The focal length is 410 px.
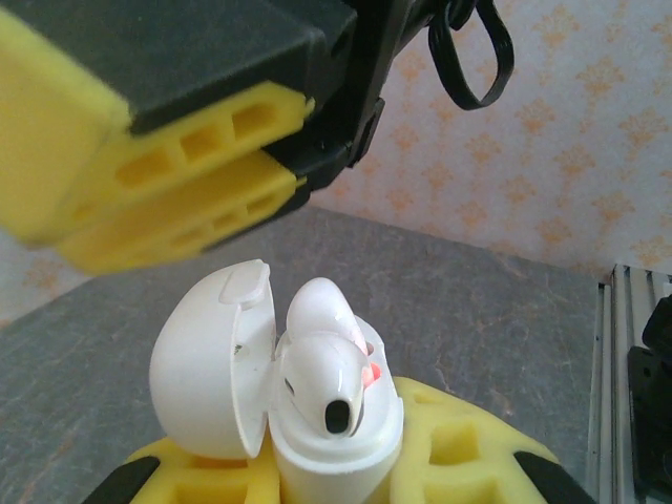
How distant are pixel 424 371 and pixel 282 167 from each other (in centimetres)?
42.5

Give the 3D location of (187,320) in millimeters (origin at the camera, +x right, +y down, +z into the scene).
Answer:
(-21, 10, 60)

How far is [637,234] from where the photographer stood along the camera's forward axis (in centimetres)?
64.2

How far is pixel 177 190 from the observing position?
10.7 centimetres

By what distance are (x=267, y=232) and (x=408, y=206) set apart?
28.4cm

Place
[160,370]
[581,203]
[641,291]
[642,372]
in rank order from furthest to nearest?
[581,203], [641,291], [642,372], [160,370]

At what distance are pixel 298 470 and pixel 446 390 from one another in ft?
1.465

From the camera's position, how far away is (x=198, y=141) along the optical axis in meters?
0.081

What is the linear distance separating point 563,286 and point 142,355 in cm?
60.7

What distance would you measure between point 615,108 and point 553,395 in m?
0.418

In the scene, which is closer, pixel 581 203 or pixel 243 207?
pixel 243 207

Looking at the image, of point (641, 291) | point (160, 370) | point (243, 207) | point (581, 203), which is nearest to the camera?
point (160, 370)

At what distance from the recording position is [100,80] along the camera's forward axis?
64mm

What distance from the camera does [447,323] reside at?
1.833 ft

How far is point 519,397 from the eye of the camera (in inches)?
17.85

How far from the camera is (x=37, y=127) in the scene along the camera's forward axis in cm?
6.8

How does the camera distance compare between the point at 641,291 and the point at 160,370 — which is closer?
the point at 160,370

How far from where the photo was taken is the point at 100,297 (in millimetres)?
616

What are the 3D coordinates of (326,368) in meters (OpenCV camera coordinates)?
(-0.001, 0.016, 0.057)

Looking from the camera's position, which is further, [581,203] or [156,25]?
[581,203]

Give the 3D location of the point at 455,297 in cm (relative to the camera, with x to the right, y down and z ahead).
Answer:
(18.3, 6.6, 60.7)

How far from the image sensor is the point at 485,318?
0.567 metres

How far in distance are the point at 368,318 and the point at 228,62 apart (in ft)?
1.707
